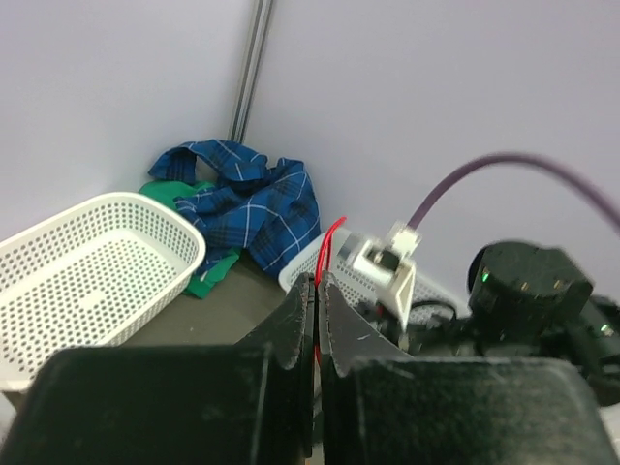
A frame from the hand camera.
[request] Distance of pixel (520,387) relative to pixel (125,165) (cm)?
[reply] 77.1
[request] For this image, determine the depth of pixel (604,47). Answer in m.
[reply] 0.538
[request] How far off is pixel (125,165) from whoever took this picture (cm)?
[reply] 69.5
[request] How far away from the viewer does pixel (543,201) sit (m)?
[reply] 0.648
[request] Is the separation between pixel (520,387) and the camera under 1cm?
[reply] nope
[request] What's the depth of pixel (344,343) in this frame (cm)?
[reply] 8.0
